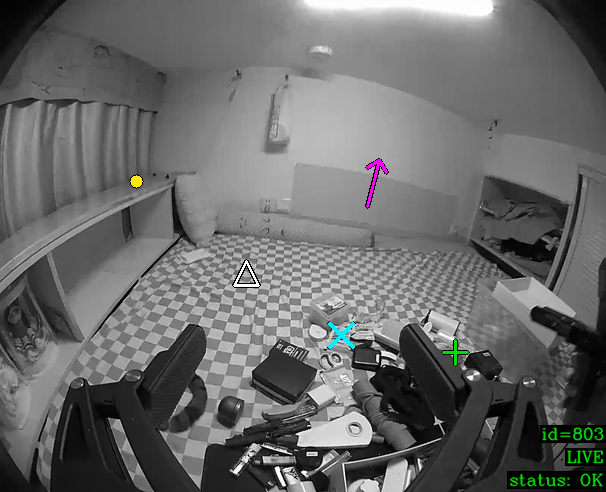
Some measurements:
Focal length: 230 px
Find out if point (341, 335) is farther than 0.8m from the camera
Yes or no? no
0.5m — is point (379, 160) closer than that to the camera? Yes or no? no
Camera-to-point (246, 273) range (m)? Roughly 0.885m from the viewpoint.
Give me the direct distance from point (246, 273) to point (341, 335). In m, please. Estimated: 0.448m.
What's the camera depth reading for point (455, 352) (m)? The depth is 0.536m.
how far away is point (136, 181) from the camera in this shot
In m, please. Close to 0.833m.
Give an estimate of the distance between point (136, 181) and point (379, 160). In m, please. Roughly 1.286m.
